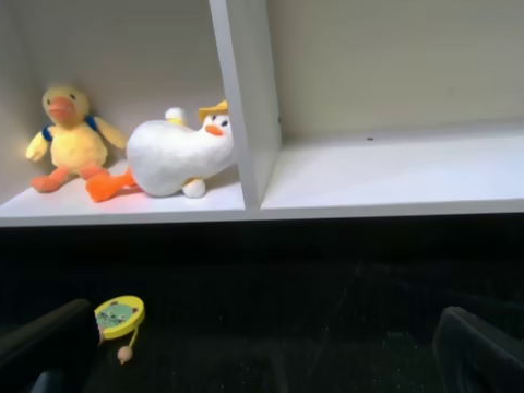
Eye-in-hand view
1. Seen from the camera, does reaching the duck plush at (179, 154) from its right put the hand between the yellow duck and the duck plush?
no
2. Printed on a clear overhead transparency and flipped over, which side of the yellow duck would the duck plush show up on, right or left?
left
